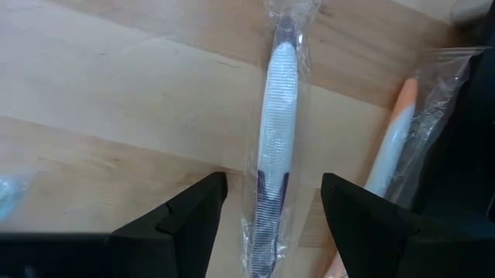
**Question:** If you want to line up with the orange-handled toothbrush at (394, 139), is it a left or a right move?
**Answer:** right

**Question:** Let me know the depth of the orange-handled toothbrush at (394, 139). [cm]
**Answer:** 10.4

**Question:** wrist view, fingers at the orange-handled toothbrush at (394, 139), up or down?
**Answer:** up

